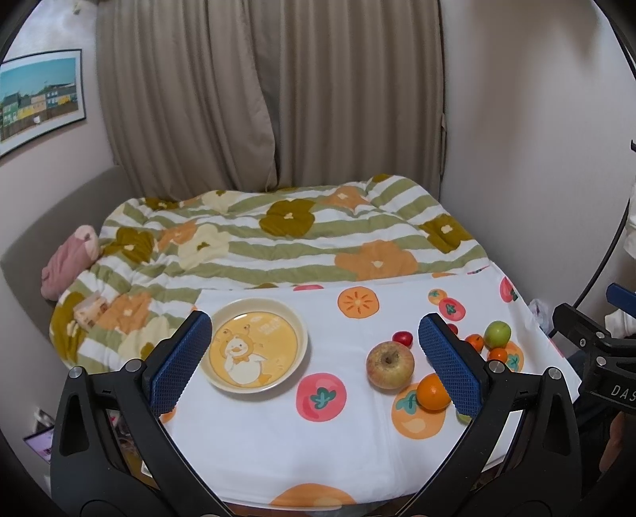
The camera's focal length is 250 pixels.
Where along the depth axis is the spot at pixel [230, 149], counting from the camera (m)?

1.25 m

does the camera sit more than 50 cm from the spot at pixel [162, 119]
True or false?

true

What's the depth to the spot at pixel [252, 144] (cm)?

117 cm

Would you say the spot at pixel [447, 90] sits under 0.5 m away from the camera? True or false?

false

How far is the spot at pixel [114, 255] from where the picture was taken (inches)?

32 in

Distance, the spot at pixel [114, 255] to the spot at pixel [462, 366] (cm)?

121 cm

